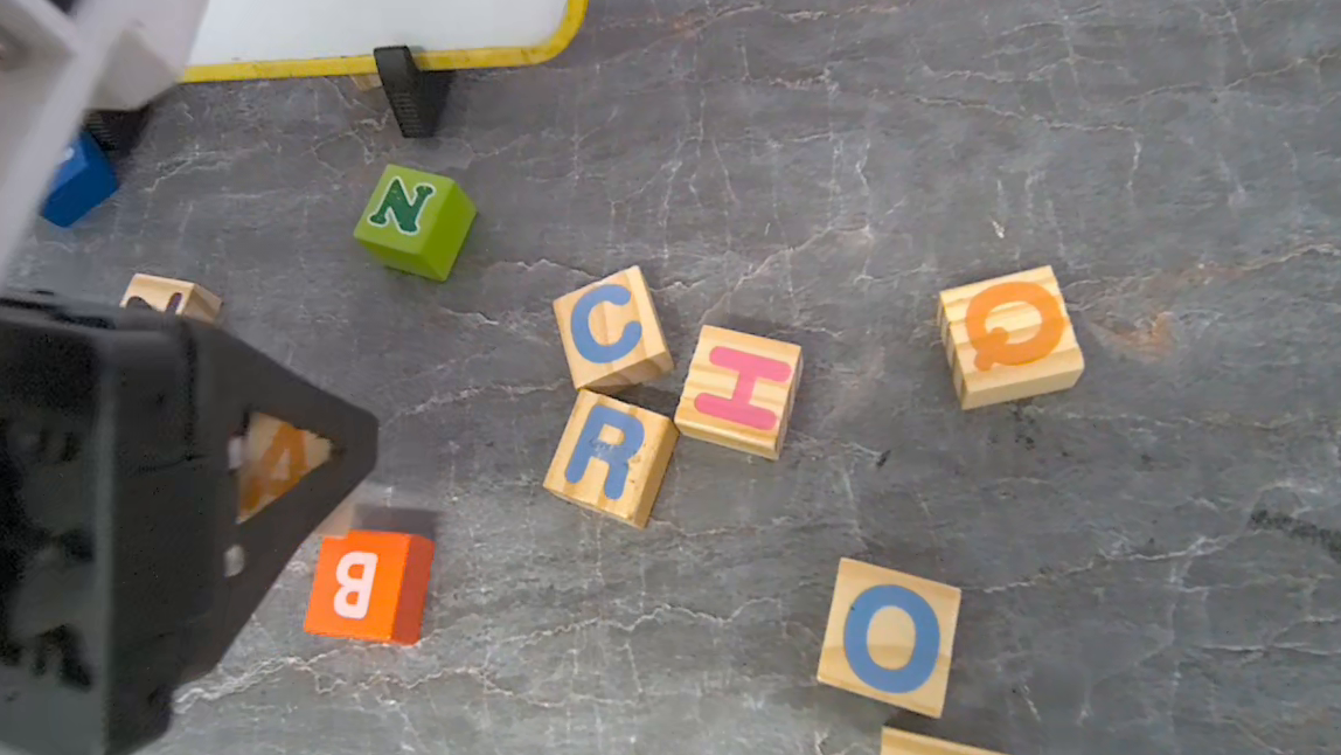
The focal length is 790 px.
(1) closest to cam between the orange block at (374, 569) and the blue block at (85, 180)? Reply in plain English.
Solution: Between the orange block at (374, 569) and the blue block at (85, 180), the one more in the foreground is the orange block.
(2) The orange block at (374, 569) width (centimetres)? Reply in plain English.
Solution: Side to side, the width of the orange block at (374, 569) is about 3 cm.
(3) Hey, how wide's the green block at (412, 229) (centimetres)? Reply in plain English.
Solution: Measured across, the green block at (412, 229) comes to 3 cm.
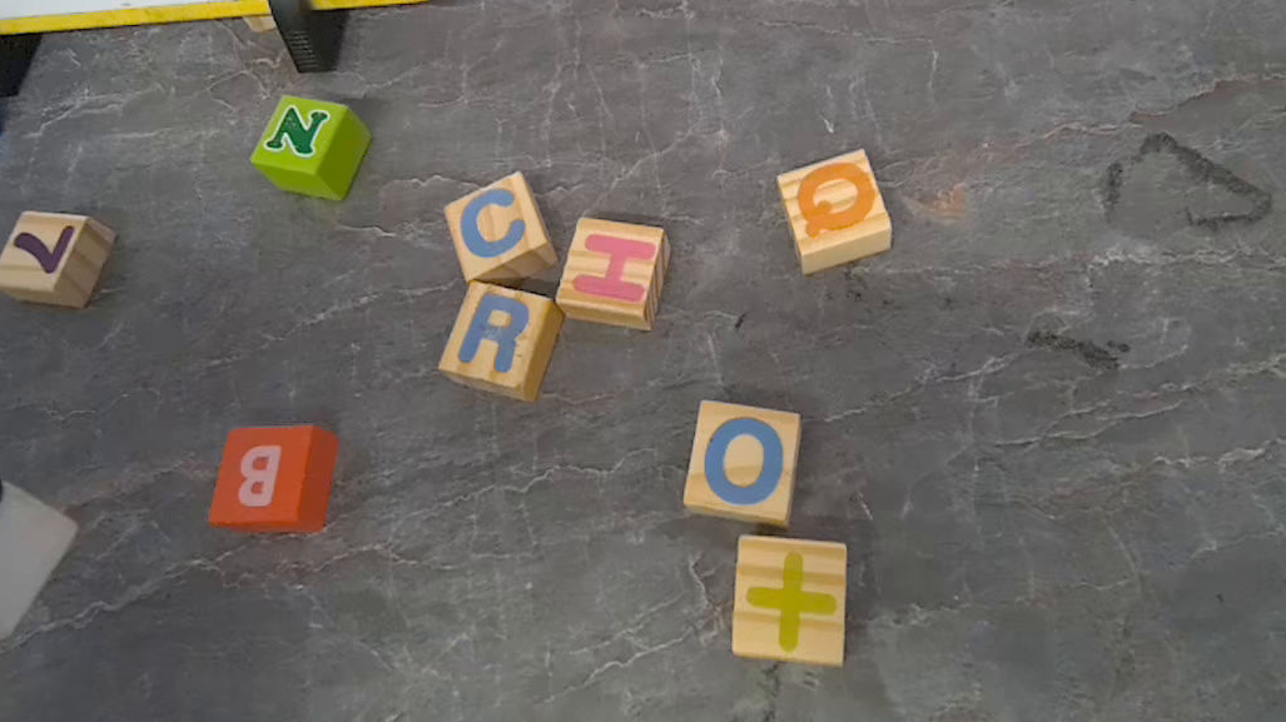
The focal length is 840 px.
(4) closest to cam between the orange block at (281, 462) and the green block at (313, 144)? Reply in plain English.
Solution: Between the orange block at (281, 462) and the green block at (313, 144), the one more in the foreground is the orange block.
